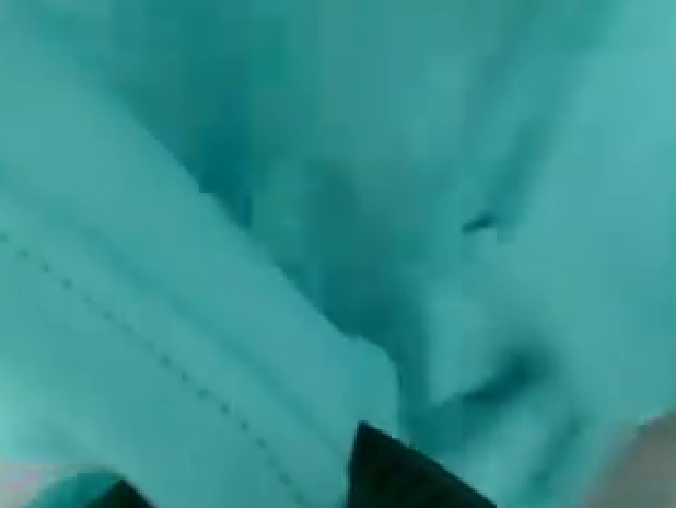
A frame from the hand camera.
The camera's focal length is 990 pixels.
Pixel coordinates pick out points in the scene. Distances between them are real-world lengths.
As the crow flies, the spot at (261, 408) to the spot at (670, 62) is 93 millimetres.
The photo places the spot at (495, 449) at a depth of 178 millimetres.
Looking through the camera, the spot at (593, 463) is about 203 millimetres away.
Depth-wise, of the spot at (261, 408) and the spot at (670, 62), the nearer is the spot at (261, 408).
